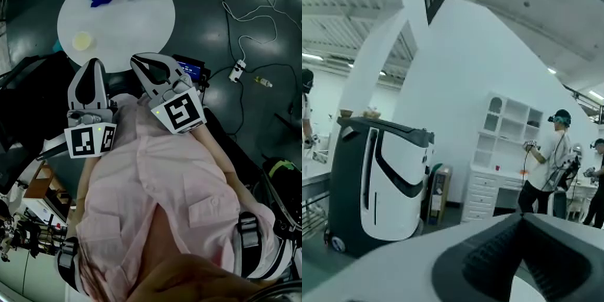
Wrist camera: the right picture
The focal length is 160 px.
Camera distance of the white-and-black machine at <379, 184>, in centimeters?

111.6 centimeters

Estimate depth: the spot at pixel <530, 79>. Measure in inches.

92.6 inches

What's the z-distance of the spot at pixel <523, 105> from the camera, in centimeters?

221.1 centimeters

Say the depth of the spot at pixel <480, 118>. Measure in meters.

2.238 meters

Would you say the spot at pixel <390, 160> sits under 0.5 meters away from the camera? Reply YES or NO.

NO

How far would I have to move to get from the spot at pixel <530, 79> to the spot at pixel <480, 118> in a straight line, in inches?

48.0 inches

